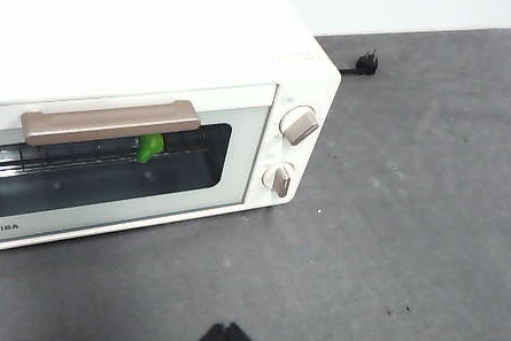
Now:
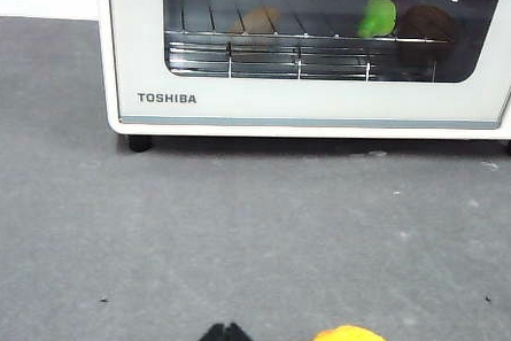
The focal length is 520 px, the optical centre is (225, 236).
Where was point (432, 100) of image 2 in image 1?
[195, 197]
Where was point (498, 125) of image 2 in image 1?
[243, 202]
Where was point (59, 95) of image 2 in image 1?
out of view
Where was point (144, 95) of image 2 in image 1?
out of view
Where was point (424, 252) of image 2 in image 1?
[191, 319]
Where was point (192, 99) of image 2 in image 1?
[15, 226]
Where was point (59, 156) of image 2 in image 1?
out of view
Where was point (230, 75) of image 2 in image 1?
[42, 209]
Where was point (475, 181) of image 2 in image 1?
[231, 240]
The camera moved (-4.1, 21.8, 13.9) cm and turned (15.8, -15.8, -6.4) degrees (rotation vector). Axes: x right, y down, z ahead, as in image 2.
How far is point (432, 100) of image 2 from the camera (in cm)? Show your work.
Match in image 1: (195, 197)
Lens distortion: small
With the camera's turn undone = (195, 197) rotated by (-15.8, 15.8, 6.4) degrees = (338, 348)
Parallax in y = 348 - 100 = 248 px
Pixels from centre = 348 - 236 = 112 px
Depth = (focal length * move down - pixels from centre * move ahead) / parallax = (520 * 21.8 - 112 * 13.9) / 248 = (11336 - 1556.8) / 248 = 9779.2 / 248 = 39.4 cm
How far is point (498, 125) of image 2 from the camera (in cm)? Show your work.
Match in image 1: (243, 202)
Lens distortion: small
With the camera's turn undone = (243, 202) rotated by (-15.8, 15.8, 6.4) degrees = (390, 361)
Parallax in y = 361 - 125 = 236 px
Pixels from centre = 361 - 236 = 125 px
Depth = (focal length * move down - pixels from centre * move ahead) / parallax = (520 * 21.8 - 125 * 13.9) / 236 = (11336 - 1737.5) / 236 = 9598.5 / 236 = 40.7 cm
